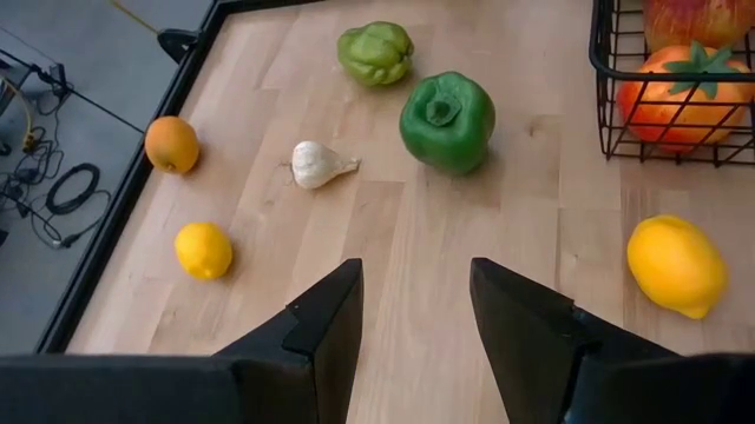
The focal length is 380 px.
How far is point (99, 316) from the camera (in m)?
0.426
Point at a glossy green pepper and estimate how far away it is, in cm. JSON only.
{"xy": [446, 121], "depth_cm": 30.5}
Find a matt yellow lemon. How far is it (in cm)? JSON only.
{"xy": [676, 265], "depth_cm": 24.1}
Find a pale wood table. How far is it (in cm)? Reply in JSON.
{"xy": [401, 246], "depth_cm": 35.2}
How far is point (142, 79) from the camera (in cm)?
223.2
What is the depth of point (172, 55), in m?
0.590
